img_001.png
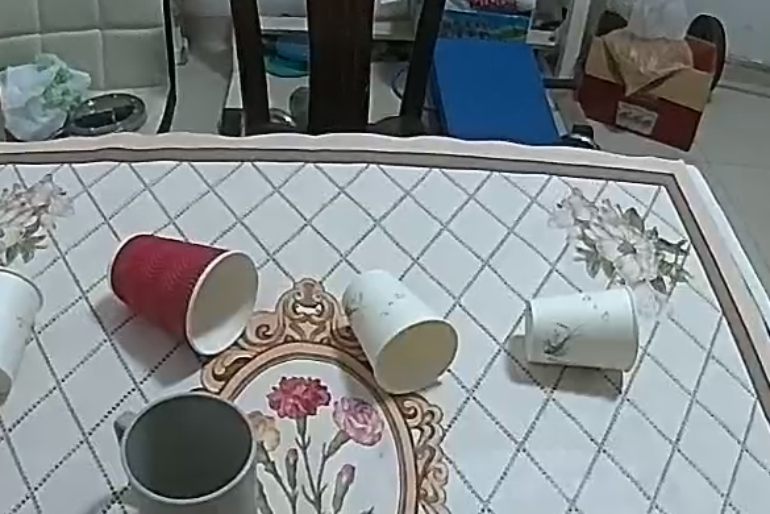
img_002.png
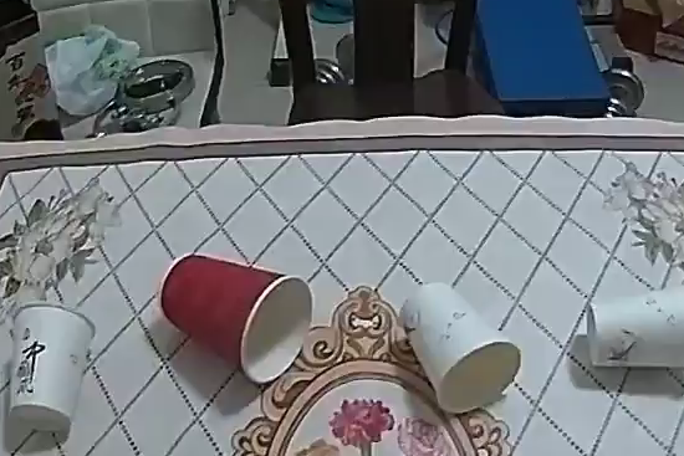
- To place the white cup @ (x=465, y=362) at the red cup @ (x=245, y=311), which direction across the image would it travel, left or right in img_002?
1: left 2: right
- 1: left
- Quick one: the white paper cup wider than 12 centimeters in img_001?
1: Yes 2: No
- 2: No
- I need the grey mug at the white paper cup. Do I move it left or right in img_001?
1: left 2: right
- 2: right
